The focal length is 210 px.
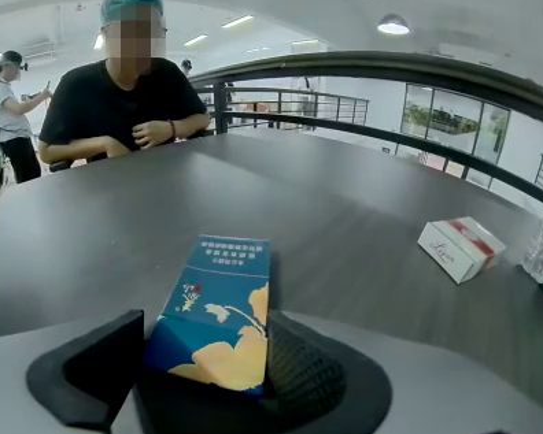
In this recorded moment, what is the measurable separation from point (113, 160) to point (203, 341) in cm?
45.5

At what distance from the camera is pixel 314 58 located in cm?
62.0

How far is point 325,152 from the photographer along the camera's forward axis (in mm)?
472

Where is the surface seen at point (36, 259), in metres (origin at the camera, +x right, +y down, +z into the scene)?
(-0.207, 0.044, 0.108)

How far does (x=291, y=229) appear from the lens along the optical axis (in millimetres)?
202

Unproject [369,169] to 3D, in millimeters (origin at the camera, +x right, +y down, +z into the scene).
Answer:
(188, -87, 396)

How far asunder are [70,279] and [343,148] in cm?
58.1

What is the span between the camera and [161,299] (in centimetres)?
11.5

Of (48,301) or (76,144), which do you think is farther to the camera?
(76,144)

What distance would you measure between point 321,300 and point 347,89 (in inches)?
262.61

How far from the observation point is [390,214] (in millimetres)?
249

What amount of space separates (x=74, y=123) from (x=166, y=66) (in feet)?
1.303

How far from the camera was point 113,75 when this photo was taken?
1.474ft

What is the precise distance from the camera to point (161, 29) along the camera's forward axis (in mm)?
414

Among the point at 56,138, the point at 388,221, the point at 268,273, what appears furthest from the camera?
the point at 56,138

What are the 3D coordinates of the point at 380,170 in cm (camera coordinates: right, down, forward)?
(21.2, -8.5, 39.8)

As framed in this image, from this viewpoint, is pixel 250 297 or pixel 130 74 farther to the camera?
pixel 130 74

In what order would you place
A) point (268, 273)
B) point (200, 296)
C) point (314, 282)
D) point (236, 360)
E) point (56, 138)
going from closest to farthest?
point (236, 360), point (200, 296), point (268, 273), point (314, 282), point (56, 138)

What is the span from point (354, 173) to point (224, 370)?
1.184 ft

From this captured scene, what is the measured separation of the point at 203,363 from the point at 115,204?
0.738 feet

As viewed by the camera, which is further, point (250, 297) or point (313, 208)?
point (313, 208)

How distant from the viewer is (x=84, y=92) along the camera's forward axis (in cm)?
40.0

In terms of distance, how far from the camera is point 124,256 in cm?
14.0
